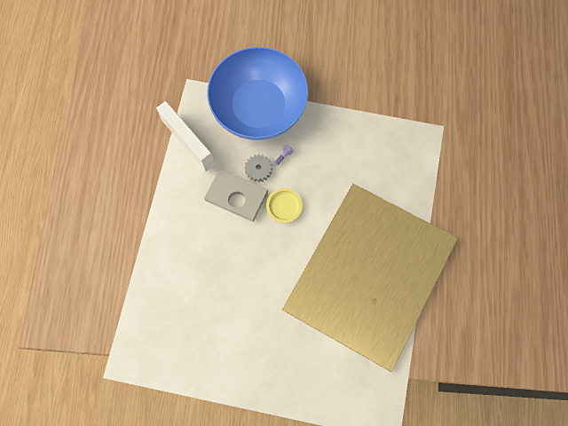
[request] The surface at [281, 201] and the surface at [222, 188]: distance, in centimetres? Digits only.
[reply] 9.0
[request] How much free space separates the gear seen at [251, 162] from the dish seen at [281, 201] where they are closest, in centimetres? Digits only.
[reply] 2.3
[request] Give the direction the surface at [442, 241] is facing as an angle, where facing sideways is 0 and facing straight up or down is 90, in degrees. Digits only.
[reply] 90
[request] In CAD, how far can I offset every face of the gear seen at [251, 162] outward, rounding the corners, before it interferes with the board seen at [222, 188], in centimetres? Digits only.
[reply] 0.6
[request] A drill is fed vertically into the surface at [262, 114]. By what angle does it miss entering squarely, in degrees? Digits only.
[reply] 0
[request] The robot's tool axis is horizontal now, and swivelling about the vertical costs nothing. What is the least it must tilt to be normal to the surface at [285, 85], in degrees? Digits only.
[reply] 59
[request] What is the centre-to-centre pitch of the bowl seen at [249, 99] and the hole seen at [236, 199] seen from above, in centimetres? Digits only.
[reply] 16.2
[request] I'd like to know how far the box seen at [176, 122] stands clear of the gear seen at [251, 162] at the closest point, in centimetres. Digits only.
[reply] 4.6
